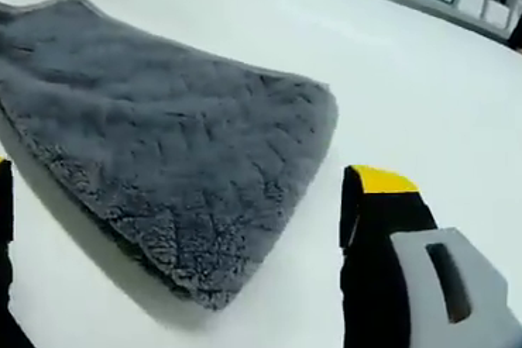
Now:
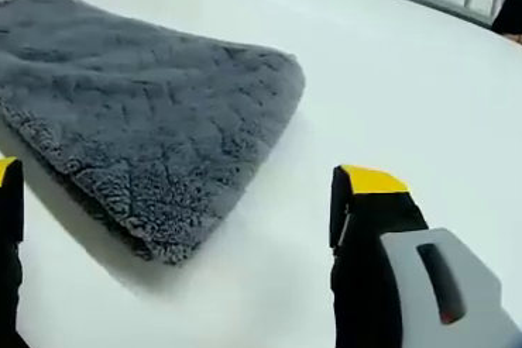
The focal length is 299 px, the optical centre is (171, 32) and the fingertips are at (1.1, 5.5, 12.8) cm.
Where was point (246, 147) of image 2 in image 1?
[288, 191]
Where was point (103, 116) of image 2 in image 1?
[139, 153]
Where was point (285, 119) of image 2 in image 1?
[321, 156]
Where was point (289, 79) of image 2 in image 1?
[325, 113]
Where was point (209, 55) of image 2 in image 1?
[243, 83]
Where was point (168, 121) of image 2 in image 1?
[207, 162]
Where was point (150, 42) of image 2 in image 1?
[180, 66]
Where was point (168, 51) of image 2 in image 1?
[200, 77]
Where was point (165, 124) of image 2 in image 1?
[205, 166]
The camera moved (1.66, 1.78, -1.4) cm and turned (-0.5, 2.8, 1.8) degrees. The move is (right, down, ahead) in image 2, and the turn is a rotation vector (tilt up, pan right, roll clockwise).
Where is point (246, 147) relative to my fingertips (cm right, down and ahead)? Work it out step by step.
Match in image 1: (288, 191)
Lens distortion: too large to triangulate
Estimated depth ~ 13.0 cm
Right of the camera ~ 3.5 cm
Down from the camera ~ 5.4 cm
From the fingertips = (right, down, depth) - fingertips = (3.5, 5.4, 13.0) - (1.1, 5.5, 12.8) = (2.4, -0.1, 0.2) cm
If I closed now, would that point be between the fingertips? maybe
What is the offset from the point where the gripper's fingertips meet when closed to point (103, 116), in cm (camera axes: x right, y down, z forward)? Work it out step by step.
Match in image 1: (139, 153)
Lens distortion: too large to triangulate
Estimated depth ~ 14.6 cm
Right of the camera ~ -3.5 cm
Down from the camera ~ 4.3 cm
From the fingertips = (right, down, depth) - fingertips = (-3.5, 4.3, 14.6) - (1.1, 5.5, 12.8) = (-4.6, -1.2, 1.8) cm
If I closed now, would that point be between the fingertips? no
